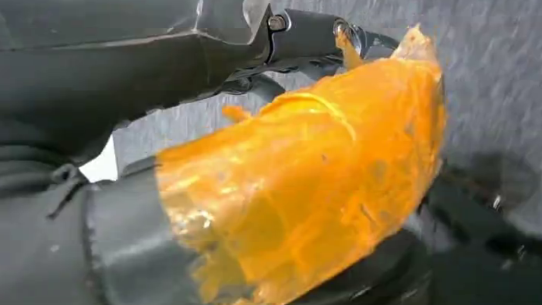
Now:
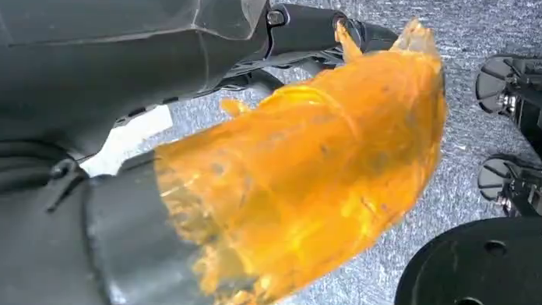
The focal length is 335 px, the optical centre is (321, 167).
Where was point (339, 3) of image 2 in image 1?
hidden
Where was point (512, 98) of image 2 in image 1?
hidden
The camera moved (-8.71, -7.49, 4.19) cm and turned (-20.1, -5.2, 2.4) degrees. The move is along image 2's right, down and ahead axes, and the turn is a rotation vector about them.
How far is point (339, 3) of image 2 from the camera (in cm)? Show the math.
Same point in image 1: hidden, so can't triangulate
Estimated depth ~ 70.6 cm
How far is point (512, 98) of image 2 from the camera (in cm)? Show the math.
Same point in image 1: hidden, so can't triangulate
Estimated depth ~ 50.6 cm
